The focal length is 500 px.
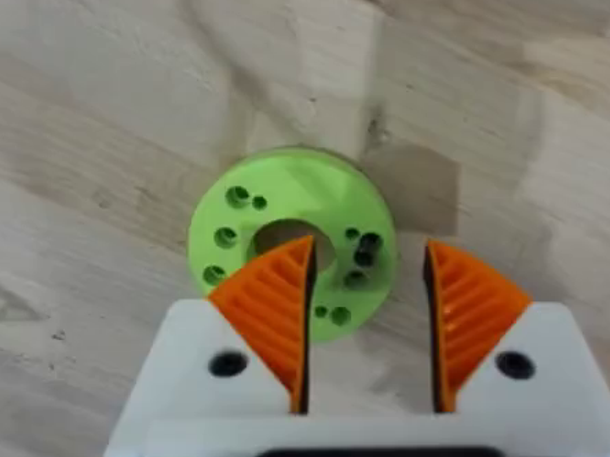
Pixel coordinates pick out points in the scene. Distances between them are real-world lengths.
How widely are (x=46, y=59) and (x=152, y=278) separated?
0.341 feet

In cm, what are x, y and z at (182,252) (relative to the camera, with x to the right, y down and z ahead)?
(-5.7, 1.1, 24.3)

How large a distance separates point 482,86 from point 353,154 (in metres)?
0.060

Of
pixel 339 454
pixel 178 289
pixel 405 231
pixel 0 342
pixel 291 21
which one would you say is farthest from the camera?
pixel 0 342

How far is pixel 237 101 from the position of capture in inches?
8.27

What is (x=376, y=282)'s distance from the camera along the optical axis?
0.214 m

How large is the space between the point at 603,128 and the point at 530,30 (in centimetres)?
5.2

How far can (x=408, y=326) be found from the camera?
0.246m

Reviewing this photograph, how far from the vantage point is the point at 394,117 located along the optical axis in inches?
8.06

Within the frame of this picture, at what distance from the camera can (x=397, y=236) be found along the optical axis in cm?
22.7

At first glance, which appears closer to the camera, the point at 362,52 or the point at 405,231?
the point at 362,52

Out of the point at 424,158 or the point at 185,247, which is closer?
the point at 424,158

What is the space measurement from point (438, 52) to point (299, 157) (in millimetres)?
68

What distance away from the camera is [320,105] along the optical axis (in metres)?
0.207

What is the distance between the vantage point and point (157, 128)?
0.718 ft

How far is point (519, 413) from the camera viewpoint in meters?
0.110

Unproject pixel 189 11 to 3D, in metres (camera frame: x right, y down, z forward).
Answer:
(-0.044, -0.083, 0.198)

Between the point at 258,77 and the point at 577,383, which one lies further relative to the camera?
the point at 258,77

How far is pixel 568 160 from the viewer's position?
20.3 cm

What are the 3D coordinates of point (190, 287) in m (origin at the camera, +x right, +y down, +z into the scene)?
(-0.055, 0.028, 0.250)

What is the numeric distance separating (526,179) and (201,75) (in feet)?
0.468

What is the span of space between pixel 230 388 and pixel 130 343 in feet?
0.502

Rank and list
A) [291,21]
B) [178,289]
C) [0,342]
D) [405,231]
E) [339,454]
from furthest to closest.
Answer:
[0,342]
[178,289]
[405,231]
[291,21]
[339,454]
